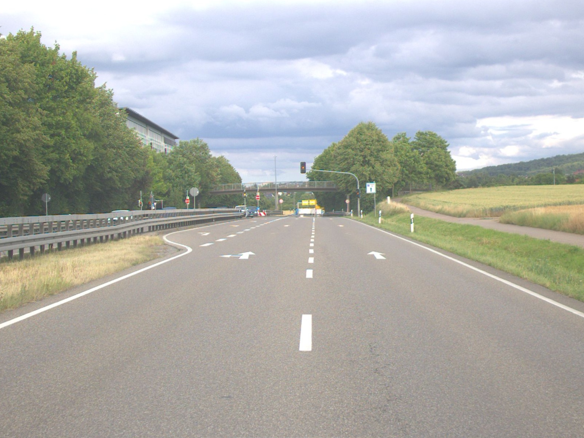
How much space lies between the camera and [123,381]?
10.5 meters

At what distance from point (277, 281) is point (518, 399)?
1347 cm

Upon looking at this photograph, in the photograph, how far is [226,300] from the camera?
62.0 feet

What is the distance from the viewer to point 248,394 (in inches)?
388

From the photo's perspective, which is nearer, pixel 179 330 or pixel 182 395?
pixel 182 395

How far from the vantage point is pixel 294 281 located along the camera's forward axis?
22952 mm

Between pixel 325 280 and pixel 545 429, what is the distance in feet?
49.6

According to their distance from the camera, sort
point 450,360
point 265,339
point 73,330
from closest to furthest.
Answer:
point 450,360 < point 265,339 < point 73,330

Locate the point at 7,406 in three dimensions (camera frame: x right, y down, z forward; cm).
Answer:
(-210, 137, 926)

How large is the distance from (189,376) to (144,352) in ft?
5.70

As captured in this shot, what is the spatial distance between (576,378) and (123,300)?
9.55 meters

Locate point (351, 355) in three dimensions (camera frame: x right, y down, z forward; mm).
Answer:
(579, 1325, 12340)

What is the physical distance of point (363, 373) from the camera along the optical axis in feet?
36.4

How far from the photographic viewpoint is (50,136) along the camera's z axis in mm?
78783

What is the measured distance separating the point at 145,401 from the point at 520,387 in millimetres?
3050

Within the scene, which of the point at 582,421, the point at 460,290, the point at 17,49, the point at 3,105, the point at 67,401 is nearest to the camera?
the point at 582,421

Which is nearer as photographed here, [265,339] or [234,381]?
[234,381]

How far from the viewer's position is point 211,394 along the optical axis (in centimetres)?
973

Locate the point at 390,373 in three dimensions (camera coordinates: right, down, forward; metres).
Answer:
(0.87, 1.35, 11.09)

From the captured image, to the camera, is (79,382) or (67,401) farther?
(79,382)

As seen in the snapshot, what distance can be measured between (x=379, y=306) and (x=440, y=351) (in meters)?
5.25

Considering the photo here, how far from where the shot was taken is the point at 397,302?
1870 cm

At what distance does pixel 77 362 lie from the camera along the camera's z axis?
463 inches
